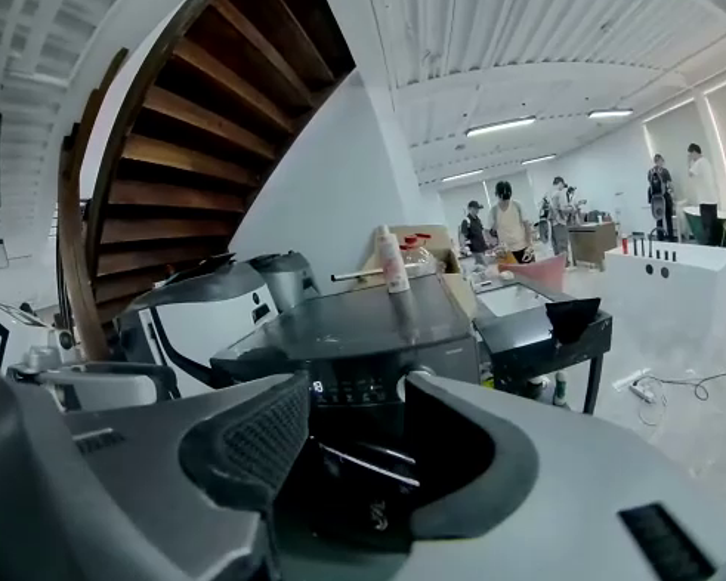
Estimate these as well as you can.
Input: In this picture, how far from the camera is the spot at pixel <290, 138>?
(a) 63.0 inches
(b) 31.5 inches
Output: (a)
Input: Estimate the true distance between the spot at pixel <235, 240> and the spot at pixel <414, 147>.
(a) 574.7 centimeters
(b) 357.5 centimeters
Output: (b)
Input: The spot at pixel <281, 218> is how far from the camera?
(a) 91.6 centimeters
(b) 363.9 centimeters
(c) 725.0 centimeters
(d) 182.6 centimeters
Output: (d)
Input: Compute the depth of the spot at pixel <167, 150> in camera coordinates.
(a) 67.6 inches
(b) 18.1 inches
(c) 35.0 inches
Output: (c)
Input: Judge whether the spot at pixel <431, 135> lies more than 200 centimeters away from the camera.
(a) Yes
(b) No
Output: (a)
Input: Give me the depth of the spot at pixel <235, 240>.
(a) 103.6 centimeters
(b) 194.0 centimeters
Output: (b)
